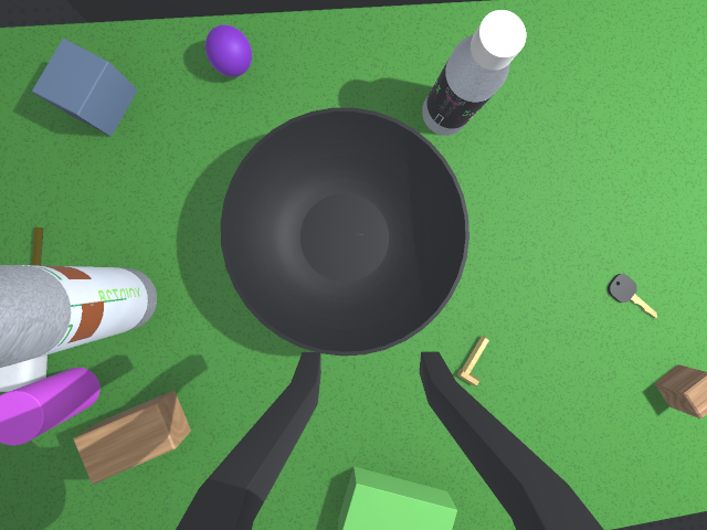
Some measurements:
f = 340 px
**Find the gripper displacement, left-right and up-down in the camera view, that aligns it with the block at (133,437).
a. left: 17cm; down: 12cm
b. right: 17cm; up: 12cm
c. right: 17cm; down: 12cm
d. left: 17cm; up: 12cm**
a

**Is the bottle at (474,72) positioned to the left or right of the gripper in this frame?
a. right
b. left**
a

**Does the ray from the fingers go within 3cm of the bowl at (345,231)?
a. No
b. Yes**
b

